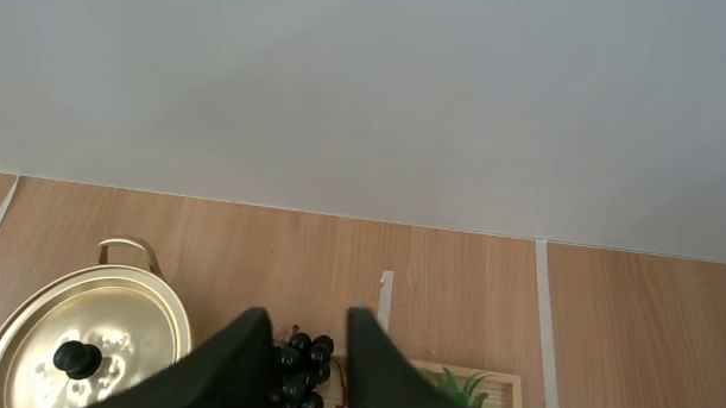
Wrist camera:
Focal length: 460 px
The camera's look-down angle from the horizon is 59°.
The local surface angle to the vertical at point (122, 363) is 80°.
